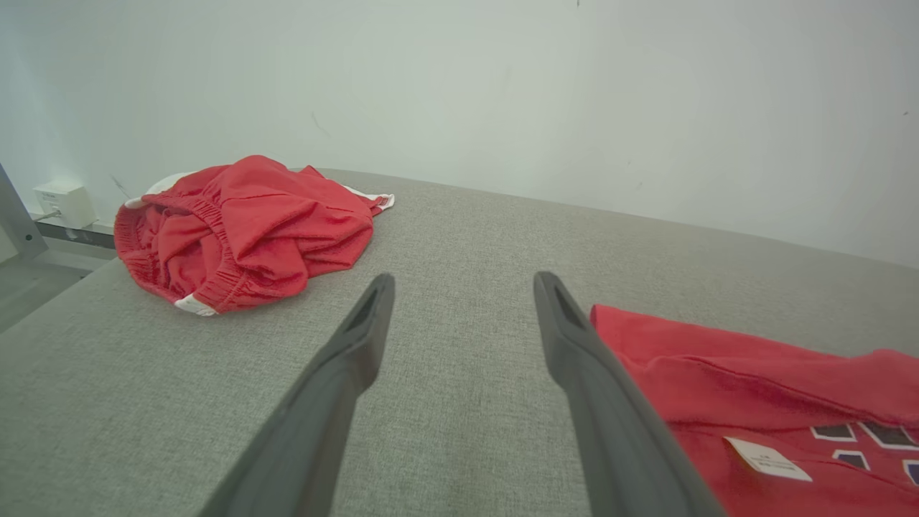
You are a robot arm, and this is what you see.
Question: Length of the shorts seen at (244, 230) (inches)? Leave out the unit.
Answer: 9.0

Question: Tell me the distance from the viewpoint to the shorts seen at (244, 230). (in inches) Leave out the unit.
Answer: 9.1

